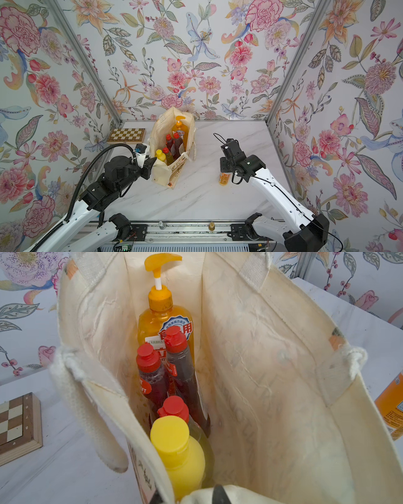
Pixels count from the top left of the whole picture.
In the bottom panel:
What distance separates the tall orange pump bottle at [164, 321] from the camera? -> 0.299 m
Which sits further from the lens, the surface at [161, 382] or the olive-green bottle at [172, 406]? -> the surface at [161, 382]
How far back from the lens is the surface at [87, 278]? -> 0.201 m
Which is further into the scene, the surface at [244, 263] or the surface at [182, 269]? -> the surface at [182, 269]
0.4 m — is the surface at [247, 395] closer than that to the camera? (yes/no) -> yes
